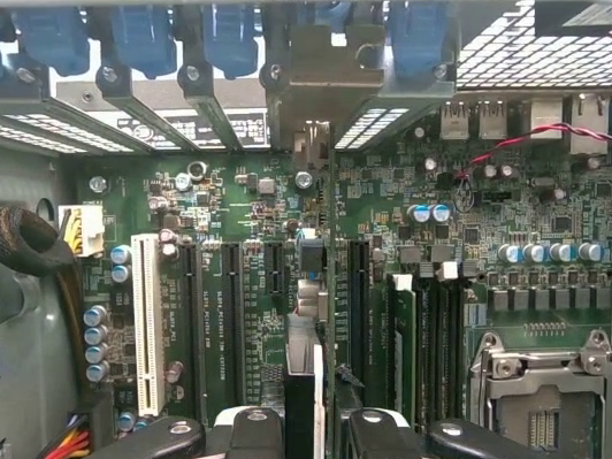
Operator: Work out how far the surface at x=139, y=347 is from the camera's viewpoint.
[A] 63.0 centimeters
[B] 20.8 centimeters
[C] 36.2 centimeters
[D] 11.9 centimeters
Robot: [B]
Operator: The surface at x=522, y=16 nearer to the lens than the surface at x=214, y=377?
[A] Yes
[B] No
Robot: [A]
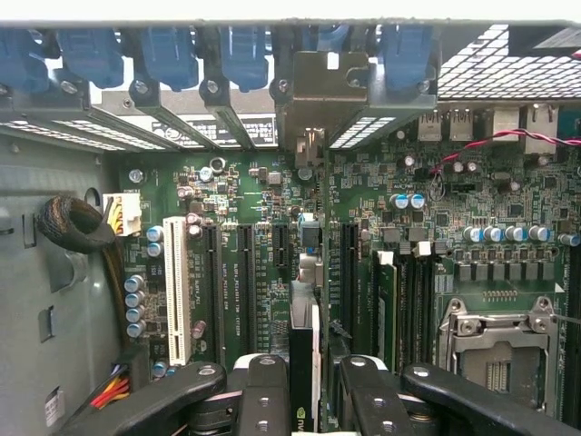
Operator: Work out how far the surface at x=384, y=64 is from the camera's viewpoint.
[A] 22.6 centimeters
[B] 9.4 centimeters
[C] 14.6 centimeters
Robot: [B]
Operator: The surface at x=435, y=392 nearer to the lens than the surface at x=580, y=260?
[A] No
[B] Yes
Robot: [B]
